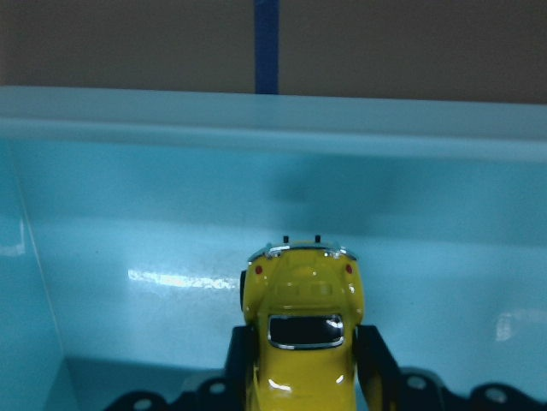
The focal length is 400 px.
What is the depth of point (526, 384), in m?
0.214
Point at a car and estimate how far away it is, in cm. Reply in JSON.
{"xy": [301, 291], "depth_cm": 14.4}
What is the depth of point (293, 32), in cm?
16.0
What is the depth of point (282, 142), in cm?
7.9
